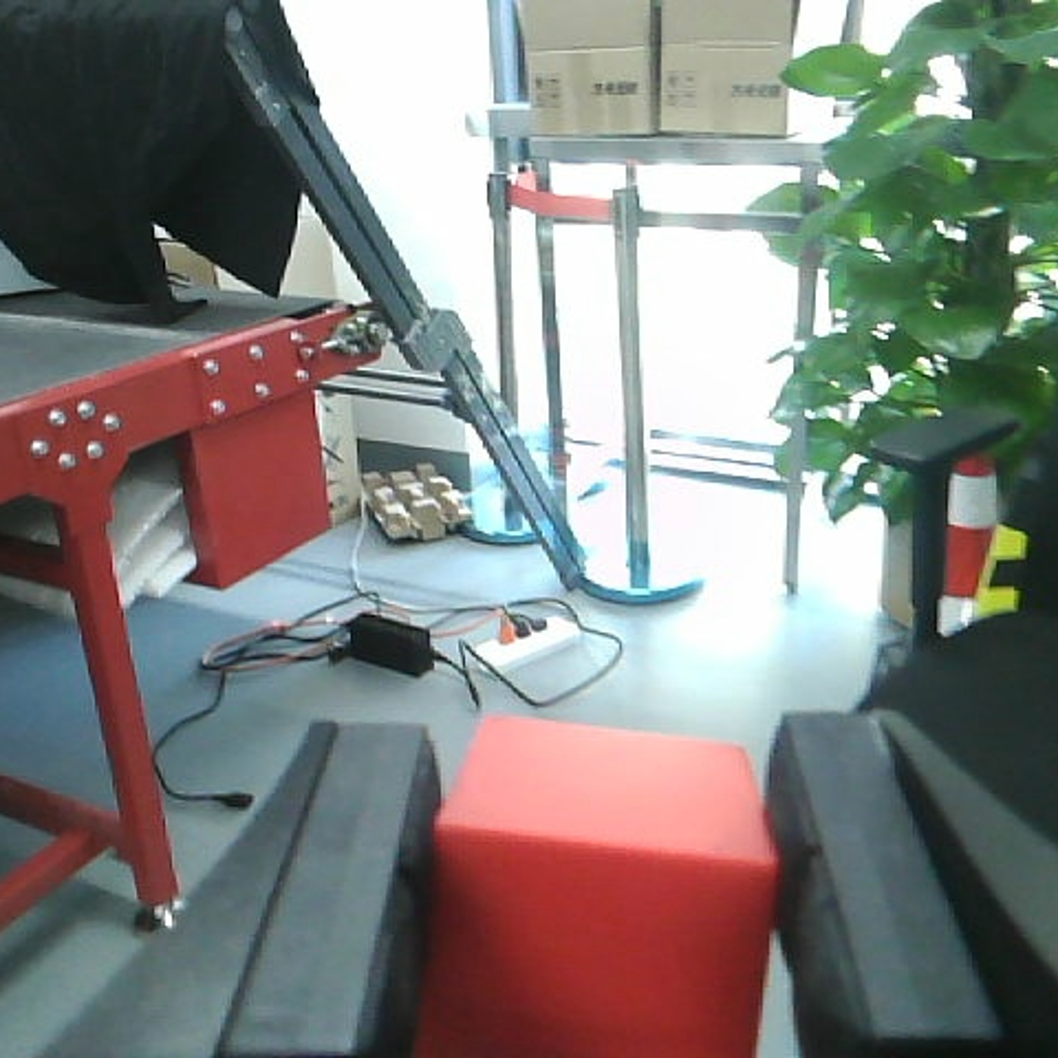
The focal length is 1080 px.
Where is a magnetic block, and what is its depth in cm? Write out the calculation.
Location: (607, 860)
Edge pixels: (434, 884), (773, 911)
Size in pixels = sqrt((773 - 434)^2 + (911 - 884)^2) = 340 px
Actual size: about 2.9 cm
Depth = focal length * actual size / size in pixels = 1080 * 2.9 / 340 = 9.2 cm
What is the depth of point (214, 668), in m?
2.104
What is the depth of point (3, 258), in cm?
169.0
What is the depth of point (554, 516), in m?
2.214
